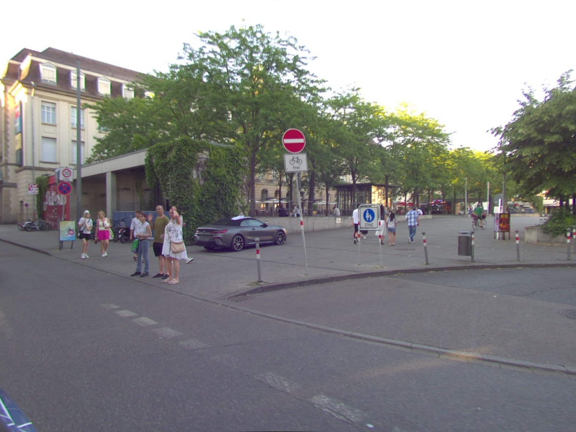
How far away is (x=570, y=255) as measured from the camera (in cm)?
1138

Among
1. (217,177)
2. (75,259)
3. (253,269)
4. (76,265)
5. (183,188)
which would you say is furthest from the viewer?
(217,177)

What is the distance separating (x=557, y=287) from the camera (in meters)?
7.59

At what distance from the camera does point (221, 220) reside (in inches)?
606

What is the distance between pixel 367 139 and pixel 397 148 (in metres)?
5.40

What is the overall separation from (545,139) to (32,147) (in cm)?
5248

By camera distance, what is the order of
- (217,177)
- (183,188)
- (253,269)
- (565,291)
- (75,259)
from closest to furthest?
(565,291) → (253,269) → (75,259) → (183,188) → (217,177)

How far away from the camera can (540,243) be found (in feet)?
50.7

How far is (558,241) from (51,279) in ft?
59.4

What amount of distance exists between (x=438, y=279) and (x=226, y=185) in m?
12.5

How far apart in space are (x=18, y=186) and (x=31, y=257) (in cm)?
4180

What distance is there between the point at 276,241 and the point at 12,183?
4834 cm

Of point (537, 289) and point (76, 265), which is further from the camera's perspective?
point (76, 265)

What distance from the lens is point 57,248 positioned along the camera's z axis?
17.0m

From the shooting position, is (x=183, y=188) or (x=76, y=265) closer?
(x=76, y=265)

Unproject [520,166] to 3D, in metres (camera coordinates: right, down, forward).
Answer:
(10.06, -2.10, 15.78)

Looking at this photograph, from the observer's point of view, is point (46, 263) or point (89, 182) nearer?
point (46, 263)

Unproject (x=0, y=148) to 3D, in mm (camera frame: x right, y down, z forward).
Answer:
(-41249, -9459, 50513)

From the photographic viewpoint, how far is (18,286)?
8.09 metres

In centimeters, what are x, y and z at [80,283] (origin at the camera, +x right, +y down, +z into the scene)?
(-494, 156, 844)

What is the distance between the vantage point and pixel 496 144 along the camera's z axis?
1896 cm

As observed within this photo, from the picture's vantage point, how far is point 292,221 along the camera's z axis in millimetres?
22684

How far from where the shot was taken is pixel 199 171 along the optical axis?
1773 centimetres
